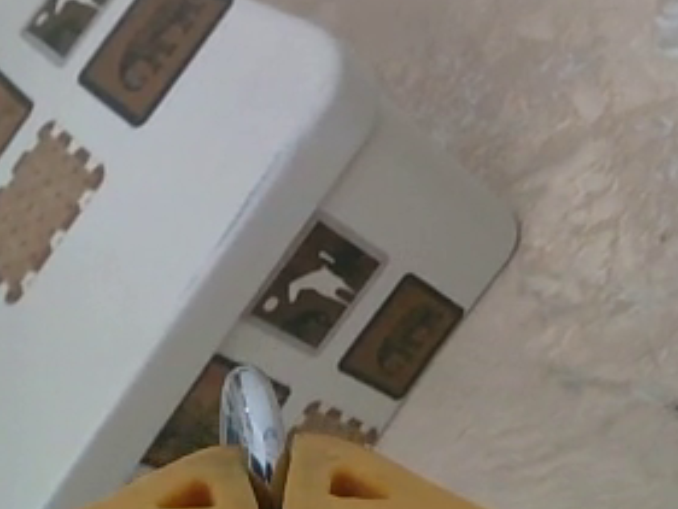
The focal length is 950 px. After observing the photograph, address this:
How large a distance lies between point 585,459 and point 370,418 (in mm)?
53

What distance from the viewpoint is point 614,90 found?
24.9 centimetres

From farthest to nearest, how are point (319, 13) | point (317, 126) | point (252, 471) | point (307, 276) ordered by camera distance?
point (319, 13)
point (307, 276)
point (317, 126)
point (252, 471)

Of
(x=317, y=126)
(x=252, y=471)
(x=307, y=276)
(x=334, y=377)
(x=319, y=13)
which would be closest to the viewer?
(x=252, y=471)

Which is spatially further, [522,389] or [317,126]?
[522,389]

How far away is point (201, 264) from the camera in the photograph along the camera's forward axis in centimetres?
18.6

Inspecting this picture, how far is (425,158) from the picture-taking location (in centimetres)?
21.2

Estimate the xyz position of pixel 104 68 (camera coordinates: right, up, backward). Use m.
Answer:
(-0.060, 0.048, -0.237)

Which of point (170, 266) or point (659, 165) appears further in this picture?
point (659, 165)

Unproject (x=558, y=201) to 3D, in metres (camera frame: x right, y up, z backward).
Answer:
(0.056, 0.014, -0.247)

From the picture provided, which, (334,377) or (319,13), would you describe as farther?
(319,13)

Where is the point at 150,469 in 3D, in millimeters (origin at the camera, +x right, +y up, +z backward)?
(-39, -44, -201)

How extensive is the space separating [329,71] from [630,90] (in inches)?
3.84

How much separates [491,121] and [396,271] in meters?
0.069

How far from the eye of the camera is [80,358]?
197 mm

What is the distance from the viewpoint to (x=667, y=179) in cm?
23.1

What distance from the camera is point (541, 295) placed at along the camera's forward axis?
23.9 centimetres

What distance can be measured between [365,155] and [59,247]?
7.5 cm

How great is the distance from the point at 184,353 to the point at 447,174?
2.90 inches

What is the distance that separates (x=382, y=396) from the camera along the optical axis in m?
0.242

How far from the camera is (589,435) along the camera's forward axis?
0.718 feet

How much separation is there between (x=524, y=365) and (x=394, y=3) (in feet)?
0.450

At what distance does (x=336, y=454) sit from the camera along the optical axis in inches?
3.60
